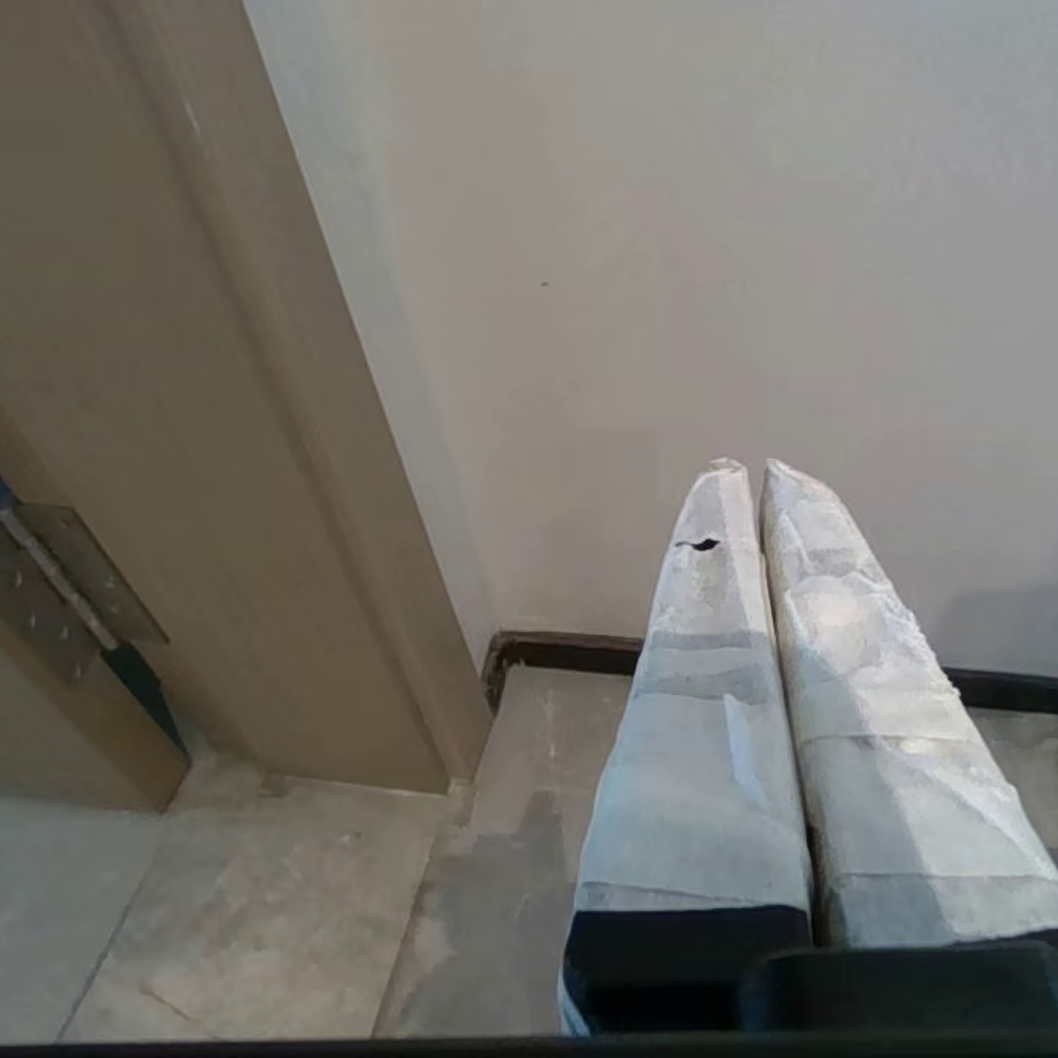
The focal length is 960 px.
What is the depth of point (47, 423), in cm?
58.8
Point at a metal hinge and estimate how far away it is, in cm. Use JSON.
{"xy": [53, 585], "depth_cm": 73.2}
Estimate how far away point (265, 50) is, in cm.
48.9
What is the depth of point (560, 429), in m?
0.75
